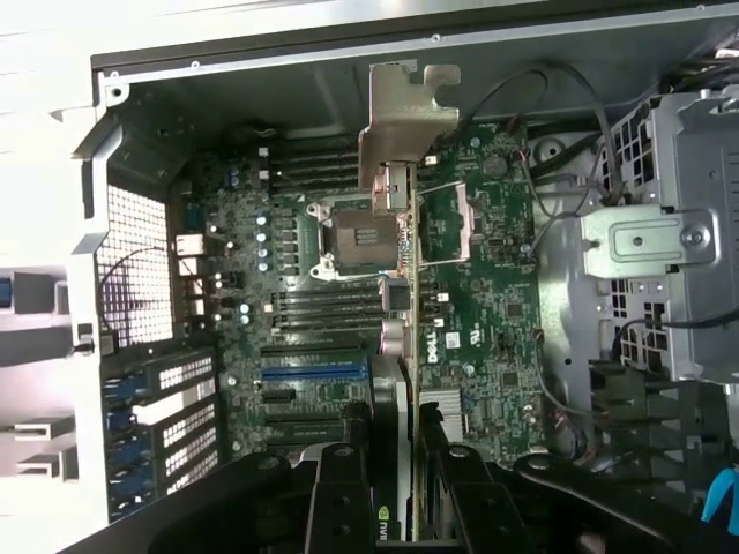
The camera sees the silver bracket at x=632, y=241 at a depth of 301 mm.
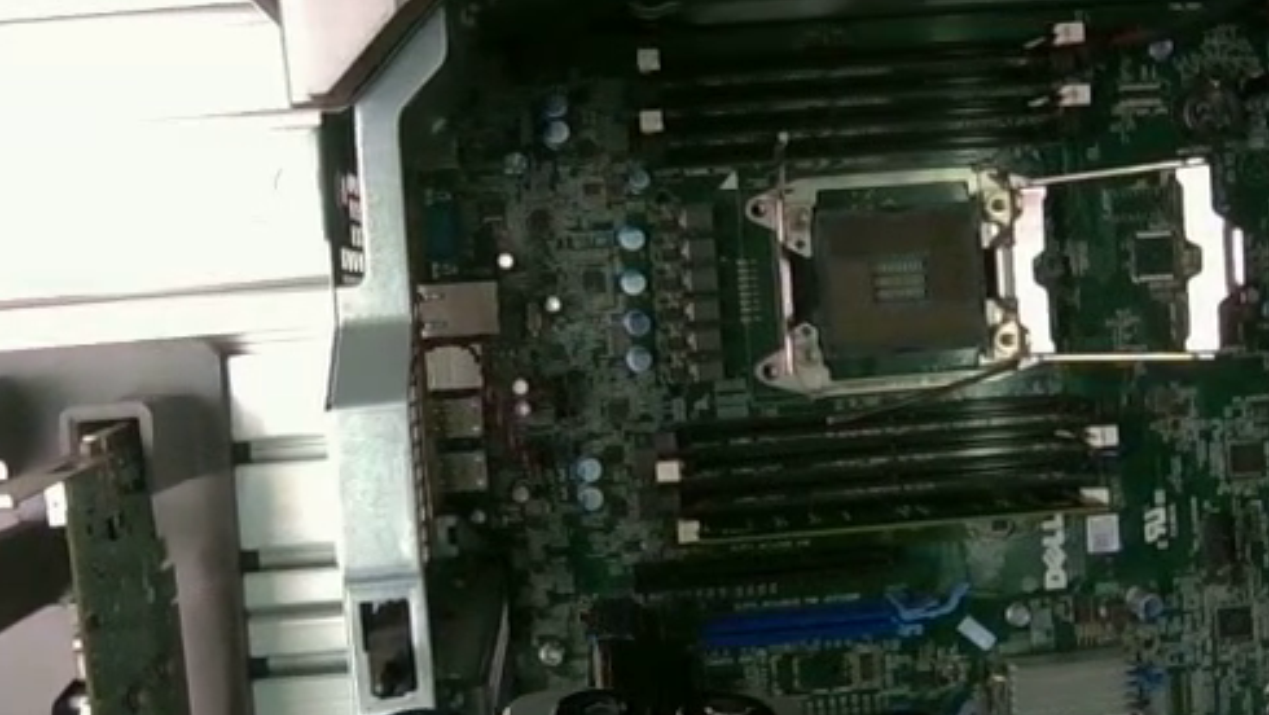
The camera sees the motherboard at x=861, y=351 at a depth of 352 mm.
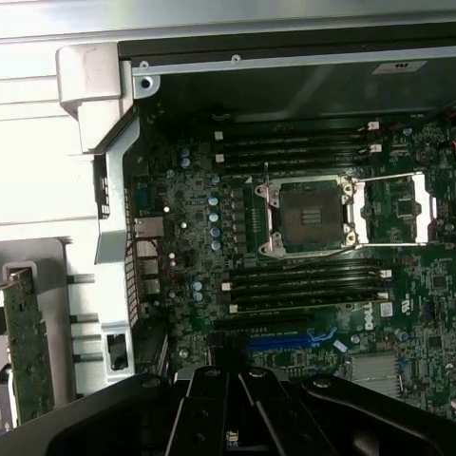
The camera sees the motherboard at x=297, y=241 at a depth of 353 mm.
